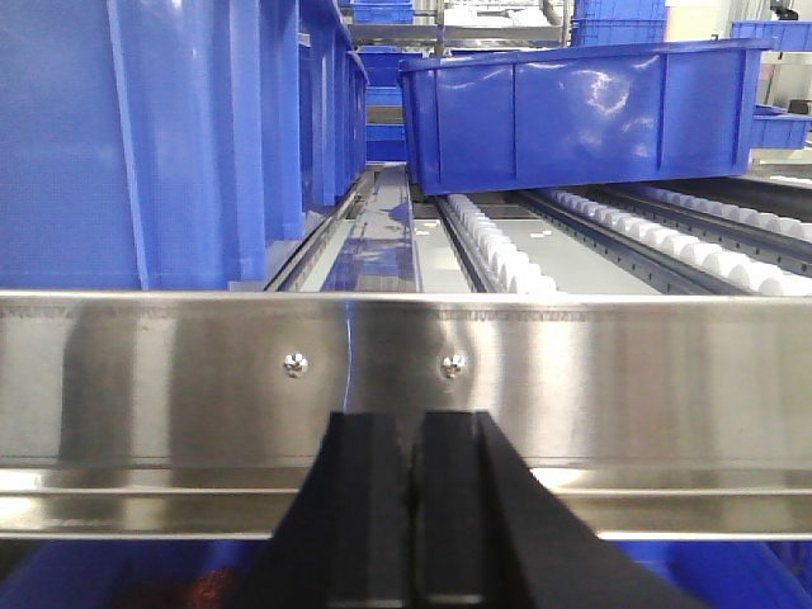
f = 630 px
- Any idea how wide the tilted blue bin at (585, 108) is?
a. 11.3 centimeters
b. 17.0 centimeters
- b. 17.0 centimeters
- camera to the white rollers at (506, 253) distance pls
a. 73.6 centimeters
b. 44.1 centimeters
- b. 44.1 centimeters
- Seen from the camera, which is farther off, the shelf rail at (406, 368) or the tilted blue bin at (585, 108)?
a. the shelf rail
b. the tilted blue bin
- b. the tilted blue bin
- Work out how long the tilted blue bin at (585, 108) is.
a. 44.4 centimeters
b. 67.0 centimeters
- a. 44.4 centimeters
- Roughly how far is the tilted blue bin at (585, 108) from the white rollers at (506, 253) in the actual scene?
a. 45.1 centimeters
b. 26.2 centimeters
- a. 45.1 centimeters
